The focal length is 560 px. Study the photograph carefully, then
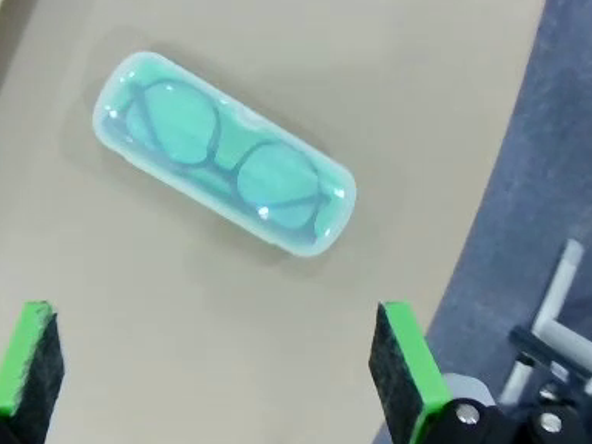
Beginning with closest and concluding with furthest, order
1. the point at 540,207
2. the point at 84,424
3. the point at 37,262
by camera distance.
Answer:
1. the point at 37,262
2. the point at 84,424
3. the point at 540,207

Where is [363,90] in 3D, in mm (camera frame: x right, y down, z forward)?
(44, -84, 348)

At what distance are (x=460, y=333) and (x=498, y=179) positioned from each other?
1.327ft

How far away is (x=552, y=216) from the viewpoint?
4.537 ft

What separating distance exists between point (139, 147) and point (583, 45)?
4.611 feet

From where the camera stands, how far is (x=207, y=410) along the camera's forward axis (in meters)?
0.364

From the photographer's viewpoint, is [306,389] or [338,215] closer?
[338,215]

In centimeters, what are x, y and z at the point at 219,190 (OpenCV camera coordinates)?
(-4.3, -1.8, 31.3)

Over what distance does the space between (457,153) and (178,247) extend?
0.196 m

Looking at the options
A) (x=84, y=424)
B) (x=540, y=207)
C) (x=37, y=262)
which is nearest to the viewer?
(x=37, y=262)

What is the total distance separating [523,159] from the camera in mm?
1331

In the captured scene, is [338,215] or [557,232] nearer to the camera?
[338,215]

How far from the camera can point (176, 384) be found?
1.166ft

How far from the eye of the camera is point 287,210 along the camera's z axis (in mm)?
321

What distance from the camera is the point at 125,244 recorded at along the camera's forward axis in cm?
33.2

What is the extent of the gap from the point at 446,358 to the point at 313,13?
1.231m

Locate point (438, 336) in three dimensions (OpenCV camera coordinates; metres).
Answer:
(0.365, 0.296, 1.379)

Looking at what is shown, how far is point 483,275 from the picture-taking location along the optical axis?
1.370m

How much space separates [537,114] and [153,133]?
125.2 cm

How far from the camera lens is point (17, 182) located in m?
0.310

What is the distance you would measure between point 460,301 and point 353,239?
42.99 inches

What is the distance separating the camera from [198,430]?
36.5 cm

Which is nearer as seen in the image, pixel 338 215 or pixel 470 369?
pixel 338 215
